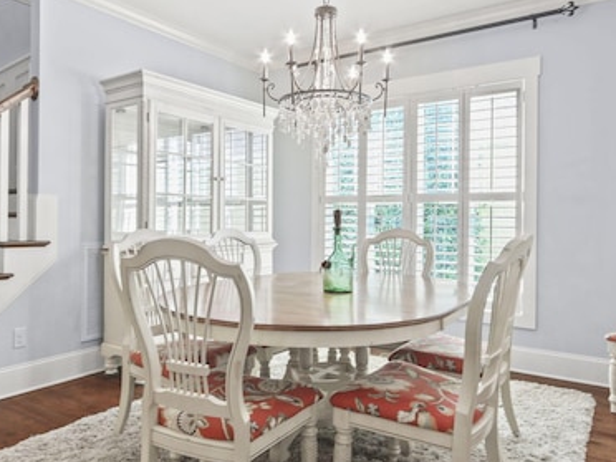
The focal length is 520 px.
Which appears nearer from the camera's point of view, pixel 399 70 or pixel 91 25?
pixel 91 25

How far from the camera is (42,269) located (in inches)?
123

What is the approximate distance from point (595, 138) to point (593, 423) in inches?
70.3

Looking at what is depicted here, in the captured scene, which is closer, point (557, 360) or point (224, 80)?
point (557, 360)

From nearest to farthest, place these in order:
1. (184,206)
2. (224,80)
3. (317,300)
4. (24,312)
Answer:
1. (317,300)
2. (24,312)
3. (184,206)
4. (224,80)

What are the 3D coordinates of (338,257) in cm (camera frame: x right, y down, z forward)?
(13, 12, 238)

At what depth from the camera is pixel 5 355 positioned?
2.96 metres

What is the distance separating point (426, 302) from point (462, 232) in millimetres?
1944

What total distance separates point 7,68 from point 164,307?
318cm

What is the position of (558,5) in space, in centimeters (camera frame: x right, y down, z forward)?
(168, -152, 360)

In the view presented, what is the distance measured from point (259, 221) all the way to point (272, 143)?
0.86 metres

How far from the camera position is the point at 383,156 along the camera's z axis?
4324 mm

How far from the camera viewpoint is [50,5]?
3.16 m

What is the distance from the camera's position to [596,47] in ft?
11.5

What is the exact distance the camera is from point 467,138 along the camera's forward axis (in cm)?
396

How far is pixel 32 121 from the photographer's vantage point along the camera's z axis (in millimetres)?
3144

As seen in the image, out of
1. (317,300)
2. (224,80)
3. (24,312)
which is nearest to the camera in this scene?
(317,300)

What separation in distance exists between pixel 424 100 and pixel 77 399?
3.24 metres

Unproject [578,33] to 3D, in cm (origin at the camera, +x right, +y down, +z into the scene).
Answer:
(179, -132, 357)

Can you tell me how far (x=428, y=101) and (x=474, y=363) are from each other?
2879 millimetres

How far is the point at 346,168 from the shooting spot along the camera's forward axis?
14.9 feet

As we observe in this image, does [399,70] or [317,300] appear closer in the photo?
[317,300]

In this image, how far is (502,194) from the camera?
3.85 meters
